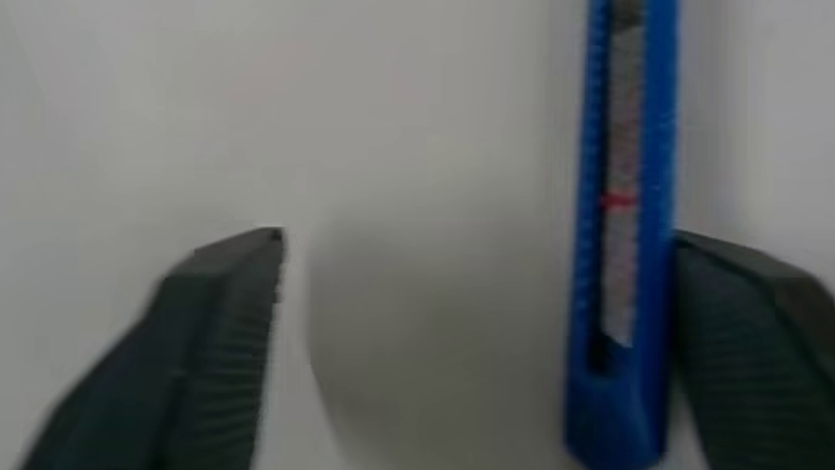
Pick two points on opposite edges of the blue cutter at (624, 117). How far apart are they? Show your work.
Actual size ≈ 1.3 cm
Edge pixels: (581, 116), (676, 120)
Apparent size = √((676 − 581)² + (120 − 116)²) = 95 px
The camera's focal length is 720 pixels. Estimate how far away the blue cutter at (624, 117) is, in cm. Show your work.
Depth = focal length × actual size ÷ apparent size = 720 × 1.3 ÷ 95 = 9.9 cm
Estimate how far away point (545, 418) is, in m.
0.098
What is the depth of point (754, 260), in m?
0.079
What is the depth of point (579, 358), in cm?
9.2
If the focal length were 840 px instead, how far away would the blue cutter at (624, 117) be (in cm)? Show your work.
Depth = focal length × actual size ÷ apparent size = 840 × 1.3 ÷ 95 = 11.5 cm
